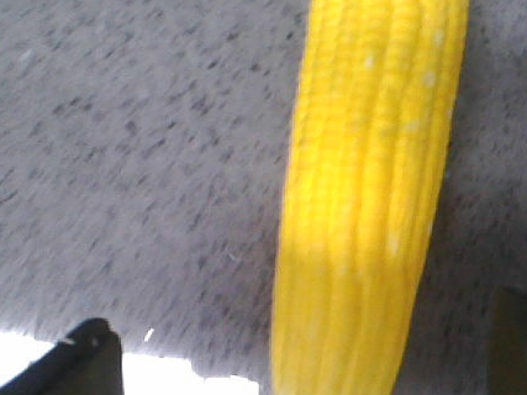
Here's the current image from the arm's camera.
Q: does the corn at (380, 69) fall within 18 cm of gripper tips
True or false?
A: True
